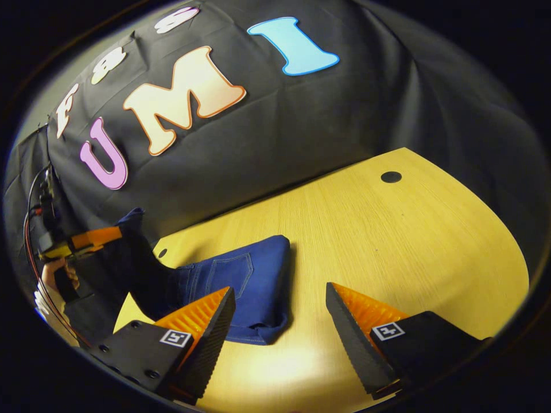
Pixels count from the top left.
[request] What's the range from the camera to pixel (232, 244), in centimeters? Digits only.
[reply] 49.9
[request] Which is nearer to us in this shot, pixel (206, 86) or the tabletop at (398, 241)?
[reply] tabletop at (398, 241)
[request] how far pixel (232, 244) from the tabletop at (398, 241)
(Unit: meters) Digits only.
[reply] 0.413
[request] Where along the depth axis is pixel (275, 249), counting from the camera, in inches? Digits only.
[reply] 13.2
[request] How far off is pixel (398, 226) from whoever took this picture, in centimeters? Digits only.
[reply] 30.3
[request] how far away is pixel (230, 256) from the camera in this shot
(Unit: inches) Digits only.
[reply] 15.0
